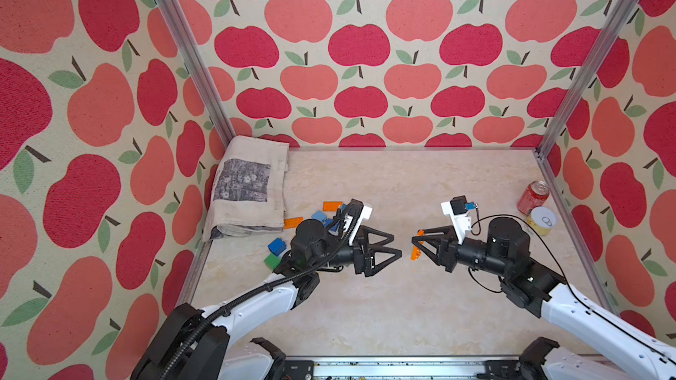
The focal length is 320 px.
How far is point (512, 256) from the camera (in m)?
0.572
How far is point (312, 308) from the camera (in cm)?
86.3
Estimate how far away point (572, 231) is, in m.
1.035
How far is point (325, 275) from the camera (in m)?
0.917
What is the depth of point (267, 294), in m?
0.555
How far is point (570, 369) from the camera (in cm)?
58.9
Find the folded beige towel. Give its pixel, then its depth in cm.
(247, 197), 102.1 cm
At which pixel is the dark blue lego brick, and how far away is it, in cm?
(276, 247), 95.2 cm
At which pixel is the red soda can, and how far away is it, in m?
(535, 195), 0.971 m
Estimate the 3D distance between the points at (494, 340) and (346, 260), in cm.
44.5
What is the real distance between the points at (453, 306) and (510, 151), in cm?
68.2
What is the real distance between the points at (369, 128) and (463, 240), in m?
0.668
